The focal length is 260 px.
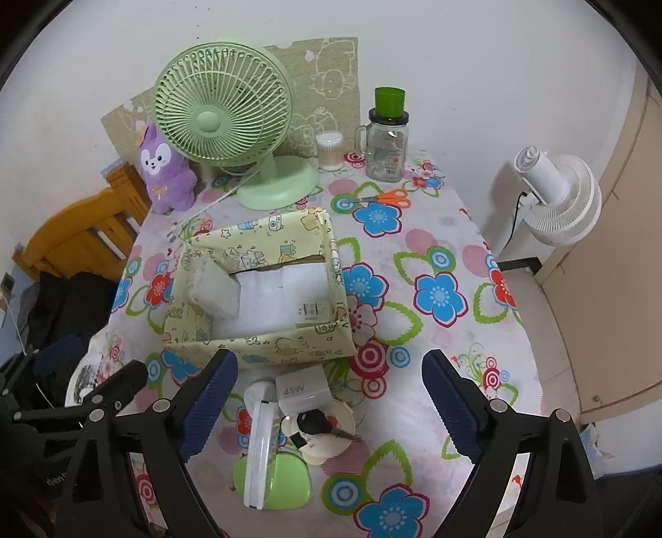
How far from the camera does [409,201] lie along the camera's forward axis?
0.439 m

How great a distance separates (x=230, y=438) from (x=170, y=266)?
0.324m

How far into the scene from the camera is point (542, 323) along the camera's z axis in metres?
0.990

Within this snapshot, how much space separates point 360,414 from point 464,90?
26.88 inches

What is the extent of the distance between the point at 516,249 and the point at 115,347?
5.046 feet

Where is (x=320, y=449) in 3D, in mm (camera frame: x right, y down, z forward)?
(-9, 184, 238)

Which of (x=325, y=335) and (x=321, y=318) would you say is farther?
(x=321, y=318)

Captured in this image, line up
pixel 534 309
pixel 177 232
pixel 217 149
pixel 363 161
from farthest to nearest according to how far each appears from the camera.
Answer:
pixel 534 309 → pixel 363 161 → pixel 177 232 → pixel 217 149

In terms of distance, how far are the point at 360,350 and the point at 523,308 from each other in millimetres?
1234

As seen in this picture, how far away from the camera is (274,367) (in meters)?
0.303

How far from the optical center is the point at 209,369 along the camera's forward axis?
91 millimetres

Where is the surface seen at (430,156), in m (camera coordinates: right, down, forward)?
(0.244, -0.306, 0.524)

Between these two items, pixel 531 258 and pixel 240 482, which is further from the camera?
pixel 531 258

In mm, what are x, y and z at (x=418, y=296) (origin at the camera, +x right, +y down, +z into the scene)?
(124, 19, 338)

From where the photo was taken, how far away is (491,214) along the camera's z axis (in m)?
0.771

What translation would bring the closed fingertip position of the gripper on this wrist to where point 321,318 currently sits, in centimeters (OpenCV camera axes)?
(-1.0, 0.2, 14.8)

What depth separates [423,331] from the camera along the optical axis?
310 mm

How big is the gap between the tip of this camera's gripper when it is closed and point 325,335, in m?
0.095

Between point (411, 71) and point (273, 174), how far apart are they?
1.242 ft

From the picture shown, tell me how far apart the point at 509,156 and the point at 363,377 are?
2.498ft

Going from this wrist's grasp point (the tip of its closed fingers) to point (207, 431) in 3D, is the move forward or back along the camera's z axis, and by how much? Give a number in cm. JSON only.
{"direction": "back", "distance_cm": 5.6}

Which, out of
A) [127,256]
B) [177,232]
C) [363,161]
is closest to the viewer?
[177,232]

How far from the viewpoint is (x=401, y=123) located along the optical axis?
0.365 m

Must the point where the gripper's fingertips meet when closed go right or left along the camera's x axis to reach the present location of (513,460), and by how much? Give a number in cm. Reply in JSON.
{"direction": "right", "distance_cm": 4.8}

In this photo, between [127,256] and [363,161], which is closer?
[363,161]

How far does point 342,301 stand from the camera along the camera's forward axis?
0.233 meters

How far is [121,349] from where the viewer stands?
326mm
